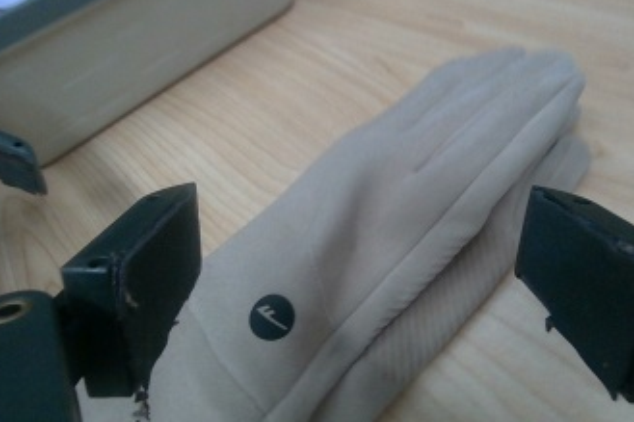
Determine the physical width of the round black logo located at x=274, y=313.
1.5 cm
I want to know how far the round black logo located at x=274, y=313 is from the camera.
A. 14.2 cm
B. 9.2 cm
A
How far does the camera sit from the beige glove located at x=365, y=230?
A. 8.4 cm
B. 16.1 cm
B
